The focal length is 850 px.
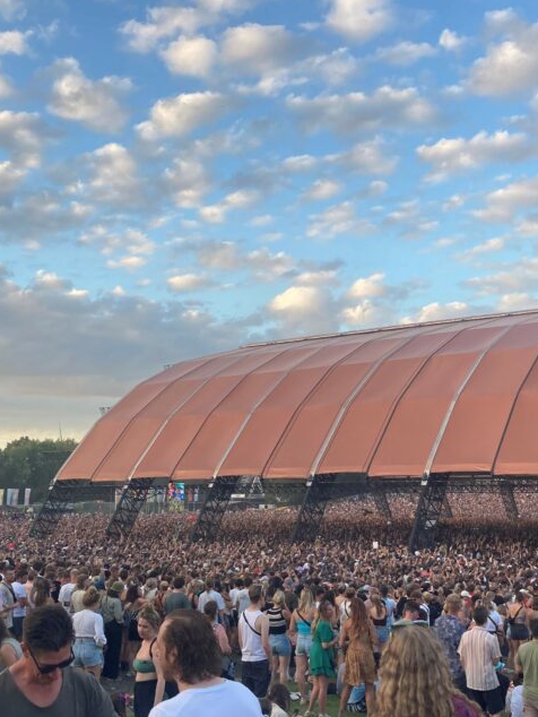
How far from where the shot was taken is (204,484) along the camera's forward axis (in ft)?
171

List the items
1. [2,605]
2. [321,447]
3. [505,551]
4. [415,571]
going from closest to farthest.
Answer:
1. [2,605]
2. [415,571]
3. [505,551]
4. [321,447]

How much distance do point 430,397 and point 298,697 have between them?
2804cm

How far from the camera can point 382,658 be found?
3.98 metres

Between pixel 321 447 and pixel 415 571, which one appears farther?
pixel 321 447

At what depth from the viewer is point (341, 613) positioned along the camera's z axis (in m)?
14.1

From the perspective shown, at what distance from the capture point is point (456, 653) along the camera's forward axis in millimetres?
11182

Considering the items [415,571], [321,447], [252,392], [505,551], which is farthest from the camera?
[252,392]

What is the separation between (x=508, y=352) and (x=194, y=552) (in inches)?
708

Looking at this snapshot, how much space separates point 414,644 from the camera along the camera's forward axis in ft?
12.4

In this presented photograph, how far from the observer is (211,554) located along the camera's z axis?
32.0m

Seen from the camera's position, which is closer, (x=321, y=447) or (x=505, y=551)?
(x=505, y=551)

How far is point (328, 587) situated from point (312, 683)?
1791mm

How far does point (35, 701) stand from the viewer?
3.80 m

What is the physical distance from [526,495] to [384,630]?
39.7 meters

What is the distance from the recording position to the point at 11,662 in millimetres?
7779

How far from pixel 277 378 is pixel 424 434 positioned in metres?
13.4

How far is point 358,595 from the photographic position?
12.2m

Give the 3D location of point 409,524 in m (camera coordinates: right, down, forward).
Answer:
(7.31, 8.61, 43.73)

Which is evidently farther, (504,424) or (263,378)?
(263,378)

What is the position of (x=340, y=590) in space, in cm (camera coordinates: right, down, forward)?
(136, 439, 1599)

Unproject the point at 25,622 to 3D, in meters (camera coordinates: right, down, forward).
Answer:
(-1.07, 1.17, 3.80)

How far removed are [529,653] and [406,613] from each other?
259cm
